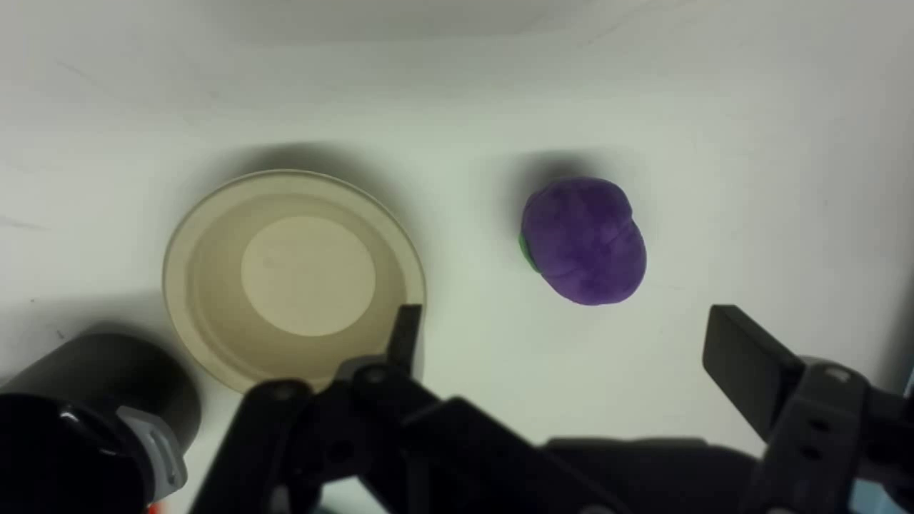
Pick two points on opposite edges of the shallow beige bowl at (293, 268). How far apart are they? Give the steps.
Real span ≈ 15.3 cm
Edges: (182, 339), (392, 217)
Span in pixels = √((392 − 182)² + (339 − 217)²) = 243 px
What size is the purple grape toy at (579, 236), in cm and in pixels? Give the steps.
Real span ≈ 7.7 cm
Edges: (558, 180), (605, 303)
Span in pixels = √((605 − 558)² + (303 − 180)²) = 132 px
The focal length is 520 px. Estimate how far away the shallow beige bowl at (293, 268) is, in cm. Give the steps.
Distance from the camera = focal length × real span / span in pixels = 520 × 15.3 / 243 = 32.7 cm
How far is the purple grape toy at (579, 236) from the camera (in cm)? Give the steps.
Distance from the camera = focal length × real span / span in pixels = 520 × 7.7 / 132 = 30.3 cm
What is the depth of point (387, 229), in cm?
30.8
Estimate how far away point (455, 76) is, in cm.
31.5
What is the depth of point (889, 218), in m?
0.366
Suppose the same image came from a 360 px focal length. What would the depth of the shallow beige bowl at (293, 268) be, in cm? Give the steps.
Distance from the camera = focal length × real span / span in pixels = 360 × 15.3 / 243 = 22.7 cm
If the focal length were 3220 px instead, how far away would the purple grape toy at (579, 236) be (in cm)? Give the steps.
Distance from the camera = focal length × real span / span in pixels = 3220 × 7.7 / 132 = 187.8 cm
